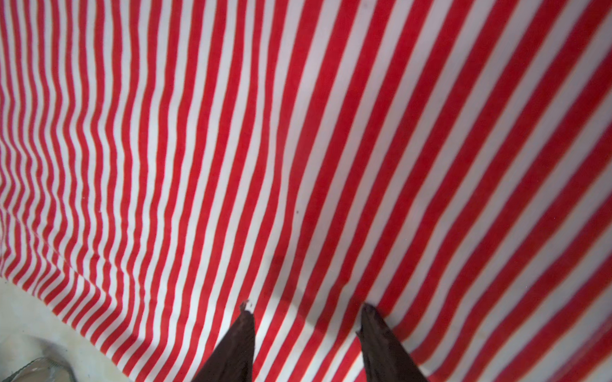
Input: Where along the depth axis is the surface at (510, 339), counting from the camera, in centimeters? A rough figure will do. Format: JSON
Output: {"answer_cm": 8}
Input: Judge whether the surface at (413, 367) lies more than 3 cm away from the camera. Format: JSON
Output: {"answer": true}
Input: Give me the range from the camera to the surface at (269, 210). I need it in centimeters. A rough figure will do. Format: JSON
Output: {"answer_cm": 10}
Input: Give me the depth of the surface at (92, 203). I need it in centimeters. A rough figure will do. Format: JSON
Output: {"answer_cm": 13}
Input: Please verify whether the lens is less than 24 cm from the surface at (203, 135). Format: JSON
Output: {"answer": true}
